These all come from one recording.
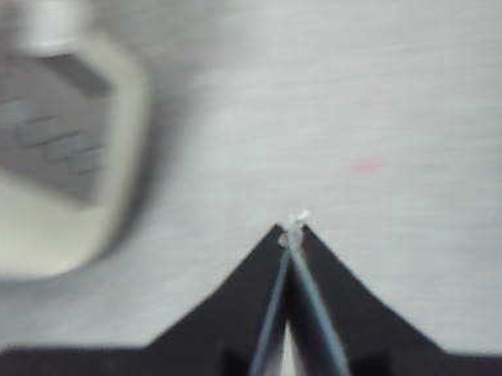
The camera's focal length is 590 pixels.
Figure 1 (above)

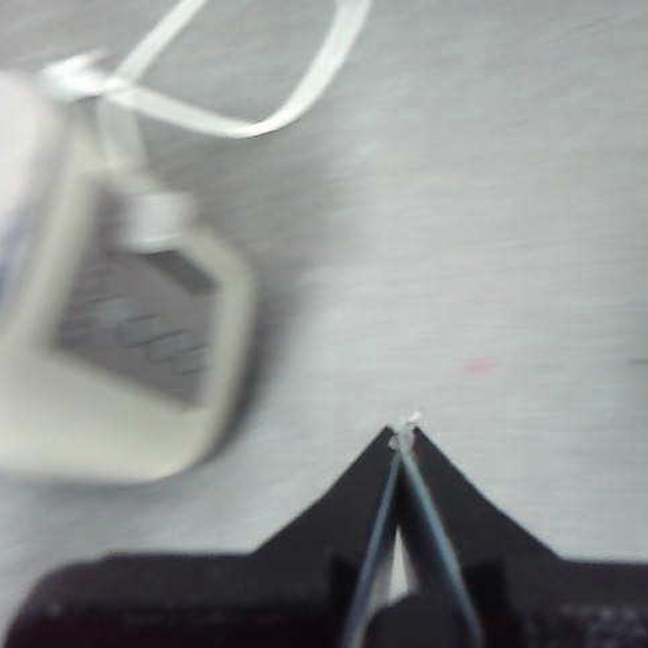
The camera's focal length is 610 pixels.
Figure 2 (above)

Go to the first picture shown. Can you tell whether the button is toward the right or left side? Left
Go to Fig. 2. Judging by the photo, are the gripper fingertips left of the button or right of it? Right
